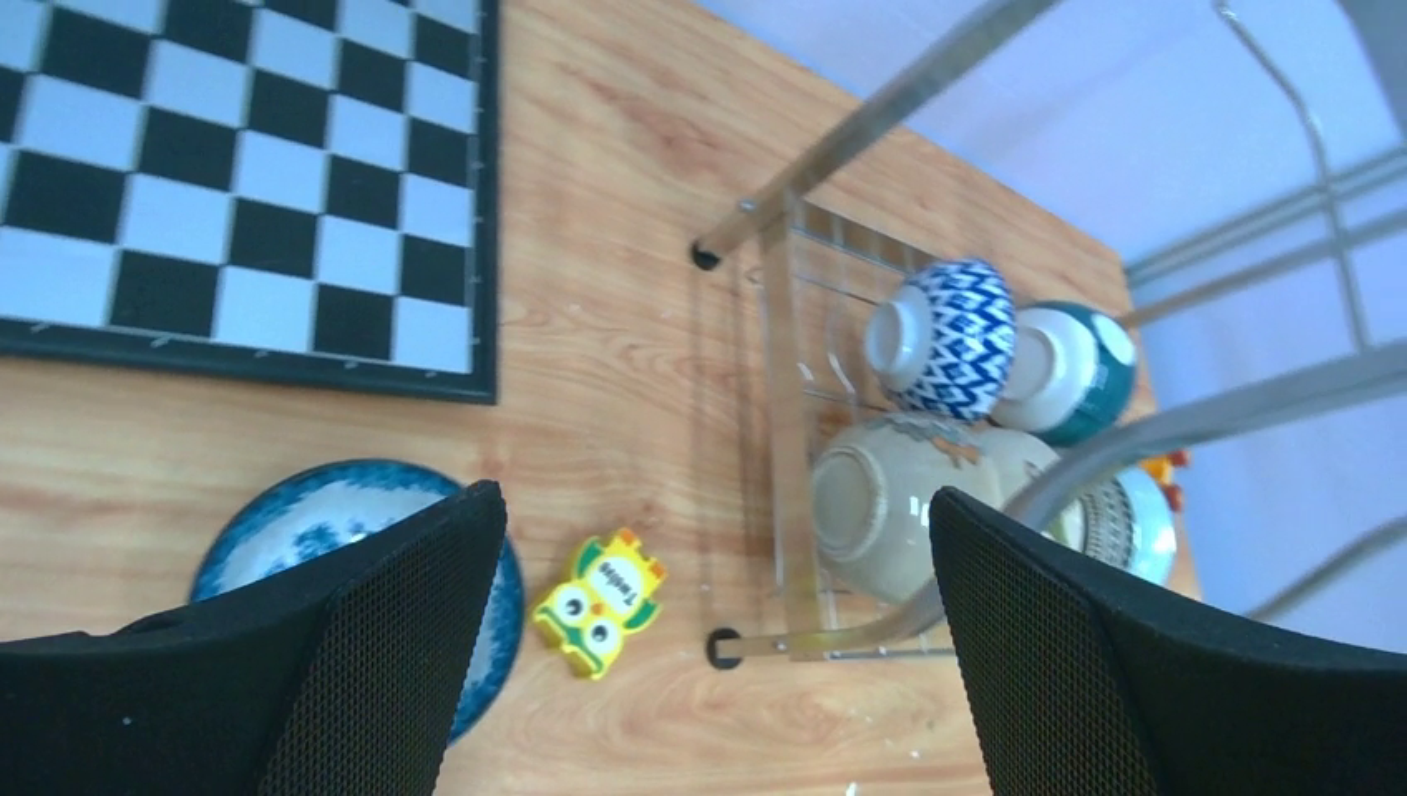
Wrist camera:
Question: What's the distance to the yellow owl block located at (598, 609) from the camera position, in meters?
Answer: 0.361 meters

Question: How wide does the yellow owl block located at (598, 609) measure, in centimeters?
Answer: 6.5 centimeters

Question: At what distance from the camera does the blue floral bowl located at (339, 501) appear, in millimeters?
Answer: 293 millimeters

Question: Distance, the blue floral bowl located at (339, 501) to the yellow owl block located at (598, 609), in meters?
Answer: 0.133 meters

